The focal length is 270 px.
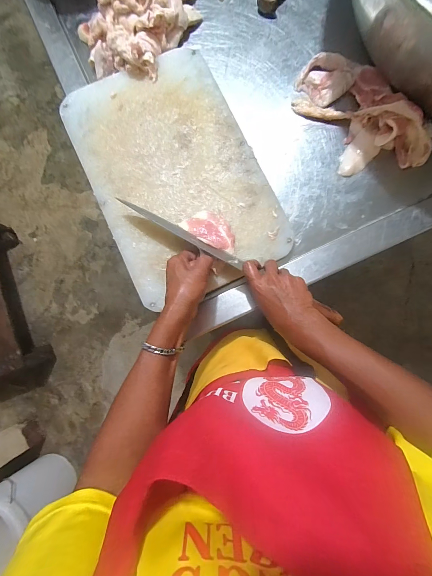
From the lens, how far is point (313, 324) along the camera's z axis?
376 millimetres

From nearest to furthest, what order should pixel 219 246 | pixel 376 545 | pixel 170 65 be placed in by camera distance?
1. pixel 376 545
2. pixel 219 246
3. pixel 170 65

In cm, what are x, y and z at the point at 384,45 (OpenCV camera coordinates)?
(28.8, -41.5, 46.1)

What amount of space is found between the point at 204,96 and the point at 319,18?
0.954 ft

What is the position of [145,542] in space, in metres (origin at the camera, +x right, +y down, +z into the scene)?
(-0.047, 0.168, 0.178)

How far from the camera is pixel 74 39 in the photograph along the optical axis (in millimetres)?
568

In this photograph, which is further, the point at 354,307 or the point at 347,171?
the point at 354,307

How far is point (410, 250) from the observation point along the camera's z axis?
1.251m

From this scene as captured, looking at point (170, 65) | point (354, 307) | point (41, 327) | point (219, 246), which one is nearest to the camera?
point (219, 246)

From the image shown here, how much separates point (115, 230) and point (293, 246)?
12.66 inches

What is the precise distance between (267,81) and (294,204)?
0.257 m

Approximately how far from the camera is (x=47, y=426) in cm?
125.5

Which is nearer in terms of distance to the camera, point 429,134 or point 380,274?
point 429,134

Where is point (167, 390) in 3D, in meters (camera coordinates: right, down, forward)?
(-0.066, 0.139, 0.367)

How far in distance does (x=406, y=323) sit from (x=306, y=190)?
106.0cm

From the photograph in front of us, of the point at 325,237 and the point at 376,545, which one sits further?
the point at 325,237

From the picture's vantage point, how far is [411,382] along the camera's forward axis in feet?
1.044

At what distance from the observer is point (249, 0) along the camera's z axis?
1.796 ft

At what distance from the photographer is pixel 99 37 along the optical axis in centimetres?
52.0

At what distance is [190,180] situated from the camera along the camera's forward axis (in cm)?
49.9

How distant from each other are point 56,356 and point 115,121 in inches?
46.75

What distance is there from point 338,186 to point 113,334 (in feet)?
3.903

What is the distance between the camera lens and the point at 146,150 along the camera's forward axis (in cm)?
50.6
